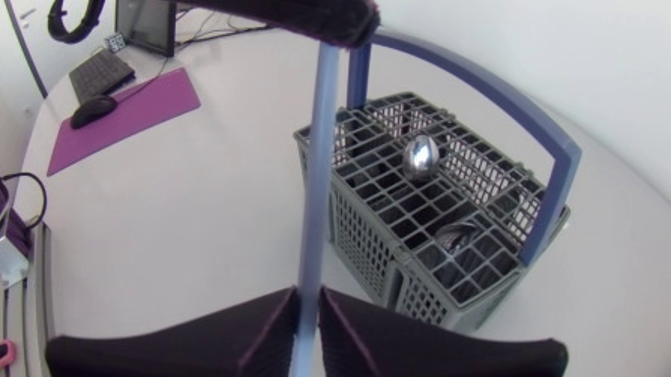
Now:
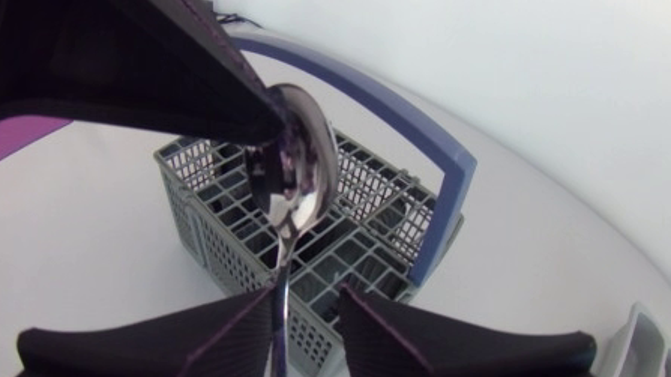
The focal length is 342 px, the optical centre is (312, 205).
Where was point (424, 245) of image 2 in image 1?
[532, 230]
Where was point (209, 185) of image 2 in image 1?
[346, 164]
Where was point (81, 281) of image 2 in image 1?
[208, 247]
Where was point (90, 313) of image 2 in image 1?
[215, 275]
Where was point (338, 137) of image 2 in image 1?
[461, 128]
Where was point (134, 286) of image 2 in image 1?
[260, 254]
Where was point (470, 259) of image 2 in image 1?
[574, 258]
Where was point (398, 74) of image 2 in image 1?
[514, 74]
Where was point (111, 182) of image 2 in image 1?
[242, 161]
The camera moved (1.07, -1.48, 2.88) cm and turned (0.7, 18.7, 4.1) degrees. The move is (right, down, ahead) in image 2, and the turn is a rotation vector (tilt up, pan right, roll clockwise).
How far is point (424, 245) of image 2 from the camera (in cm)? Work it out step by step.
Match in image 1: (532, 230)
Lens distortion: too large to triangulate
Depth ~ 18.7 cm
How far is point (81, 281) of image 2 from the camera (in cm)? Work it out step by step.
Match in image 1: (208, 247)
Lens distortion: too large to triangulate
Depth ~ 29.5 cm
